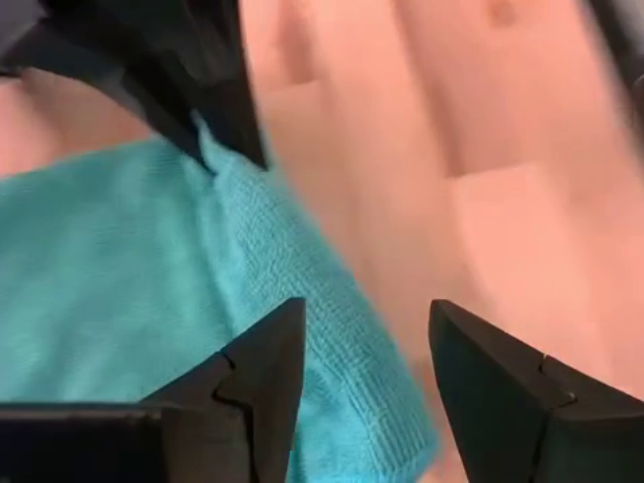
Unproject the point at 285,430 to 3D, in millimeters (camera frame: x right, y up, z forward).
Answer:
(-7, -36, 84)

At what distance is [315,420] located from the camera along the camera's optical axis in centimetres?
14.7

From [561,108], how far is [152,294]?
19.7cm

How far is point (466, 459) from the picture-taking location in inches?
3.32

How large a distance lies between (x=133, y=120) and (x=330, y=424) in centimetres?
14.6

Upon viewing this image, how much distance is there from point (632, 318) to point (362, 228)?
0.117 metres

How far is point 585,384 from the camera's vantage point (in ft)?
0.209

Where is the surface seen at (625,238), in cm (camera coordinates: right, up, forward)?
(13.1, 0.1, 18.2)

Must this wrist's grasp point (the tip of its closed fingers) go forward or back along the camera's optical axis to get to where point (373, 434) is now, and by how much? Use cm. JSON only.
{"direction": "forward", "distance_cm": 2.7}

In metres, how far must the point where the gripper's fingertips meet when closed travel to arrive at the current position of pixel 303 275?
0.048

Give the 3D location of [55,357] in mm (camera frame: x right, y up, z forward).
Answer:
(-95, -41, 156)

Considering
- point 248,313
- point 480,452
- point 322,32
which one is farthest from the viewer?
point 322,32

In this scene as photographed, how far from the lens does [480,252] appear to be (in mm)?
177

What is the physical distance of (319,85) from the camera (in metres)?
0.196

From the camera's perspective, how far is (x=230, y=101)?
15.1 centimetres

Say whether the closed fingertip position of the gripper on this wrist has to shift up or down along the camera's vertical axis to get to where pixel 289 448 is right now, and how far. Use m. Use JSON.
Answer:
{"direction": "down", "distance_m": 0.022}

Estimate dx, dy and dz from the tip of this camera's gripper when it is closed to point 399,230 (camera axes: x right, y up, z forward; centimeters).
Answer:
(1.8, 2.5, 7.0)

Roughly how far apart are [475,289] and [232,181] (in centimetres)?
10.4

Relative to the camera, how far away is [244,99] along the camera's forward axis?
0.154 meters

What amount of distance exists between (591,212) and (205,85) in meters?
0.165

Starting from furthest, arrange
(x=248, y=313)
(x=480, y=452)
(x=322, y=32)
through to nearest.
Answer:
(x=322, y=32)
(x=248, y=313)
(x=480, y=452)

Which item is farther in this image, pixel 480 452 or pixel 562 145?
pixel 562 145

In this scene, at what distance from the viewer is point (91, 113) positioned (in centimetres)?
18.7

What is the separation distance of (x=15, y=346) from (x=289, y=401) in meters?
0.125

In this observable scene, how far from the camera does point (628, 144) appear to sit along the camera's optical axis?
194 mm

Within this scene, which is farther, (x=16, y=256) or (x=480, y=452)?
(x=16, y=256)

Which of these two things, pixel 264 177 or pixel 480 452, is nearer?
pixel 480 452
